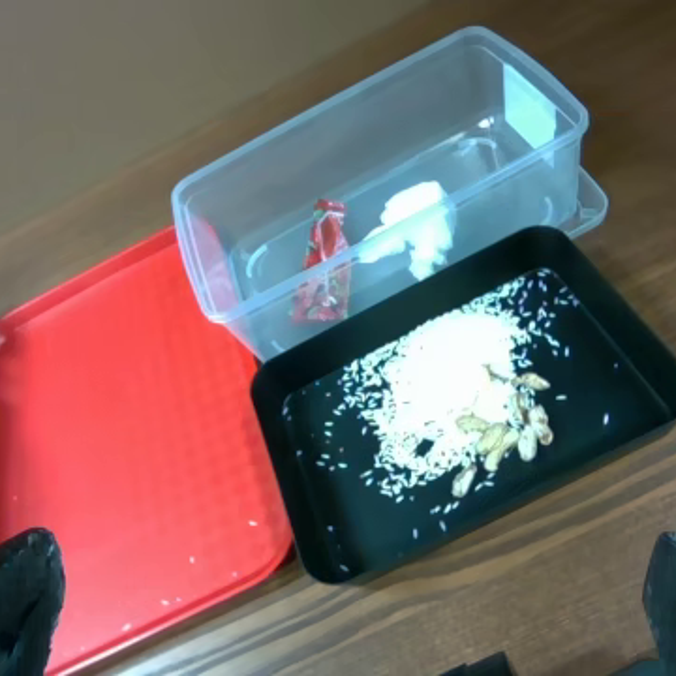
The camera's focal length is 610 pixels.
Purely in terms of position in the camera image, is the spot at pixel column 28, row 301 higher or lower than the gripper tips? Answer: In the camera image, the spot at pixel column 28, row 301 appears higher than the gripper tips.
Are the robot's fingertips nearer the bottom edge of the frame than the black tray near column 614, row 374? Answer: Yes.
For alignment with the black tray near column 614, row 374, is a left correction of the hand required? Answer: No
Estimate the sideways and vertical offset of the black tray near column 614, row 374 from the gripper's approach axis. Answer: Move 180 mm to the right and 129 mm down.
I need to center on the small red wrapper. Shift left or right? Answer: I'm going with left.
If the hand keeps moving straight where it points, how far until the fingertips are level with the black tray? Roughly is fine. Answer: It's 302 mm.
